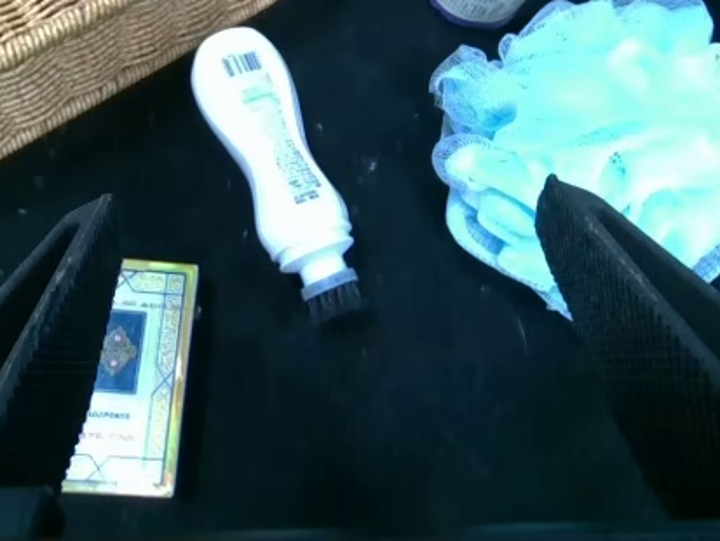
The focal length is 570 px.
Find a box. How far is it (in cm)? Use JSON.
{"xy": [135, 376], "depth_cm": 23.5}
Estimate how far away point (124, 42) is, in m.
0.267
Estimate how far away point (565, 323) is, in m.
0.286
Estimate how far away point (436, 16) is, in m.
0.340
